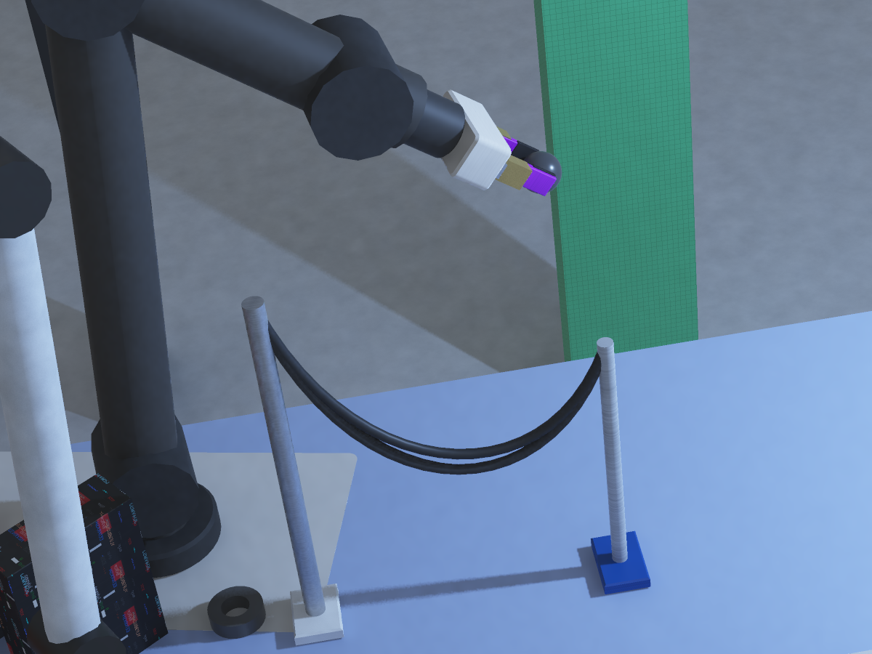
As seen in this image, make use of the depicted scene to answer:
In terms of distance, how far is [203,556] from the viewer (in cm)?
222.4

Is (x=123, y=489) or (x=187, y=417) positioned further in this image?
(x=187, y=417)

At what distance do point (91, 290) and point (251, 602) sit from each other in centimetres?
39.5

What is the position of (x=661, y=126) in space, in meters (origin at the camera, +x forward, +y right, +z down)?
(3.269, 0.381, -0.338)

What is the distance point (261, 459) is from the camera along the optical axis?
7.740 feet

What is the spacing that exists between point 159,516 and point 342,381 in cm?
161.8

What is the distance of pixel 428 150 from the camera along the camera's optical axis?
6.657 feet

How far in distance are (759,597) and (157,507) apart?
670mm

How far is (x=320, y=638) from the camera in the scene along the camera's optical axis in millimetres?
2101

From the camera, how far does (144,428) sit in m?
2.118

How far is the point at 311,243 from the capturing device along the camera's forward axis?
417.3 centimetres

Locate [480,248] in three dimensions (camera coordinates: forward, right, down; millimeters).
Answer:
(4088, 94, -165)

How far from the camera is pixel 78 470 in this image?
2380 millimetres

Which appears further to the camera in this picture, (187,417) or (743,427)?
(187,417)

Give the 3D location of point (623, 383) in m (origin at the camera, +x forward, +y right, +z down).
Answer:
(2.401, 0.233, 0.070)

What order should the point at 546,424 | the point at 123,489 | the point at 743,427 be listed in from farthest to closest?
the point at 743,427, the point at 123,489, the point at 546,424

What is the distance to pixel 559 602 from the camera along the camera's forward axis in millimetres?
2114

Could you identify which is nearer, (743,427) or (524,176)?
(524,176)

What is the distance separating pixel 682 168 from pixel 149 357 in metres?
1.482

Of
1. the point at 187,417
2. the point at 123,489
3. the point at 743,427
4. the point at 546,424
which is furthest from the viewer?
the point at 187,417

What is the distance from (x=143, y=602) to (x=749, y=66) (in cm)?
283.7

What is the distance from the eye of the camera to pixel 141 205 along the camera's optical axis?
1.970m

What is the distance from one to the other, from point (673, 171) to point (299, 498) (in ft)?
4.888
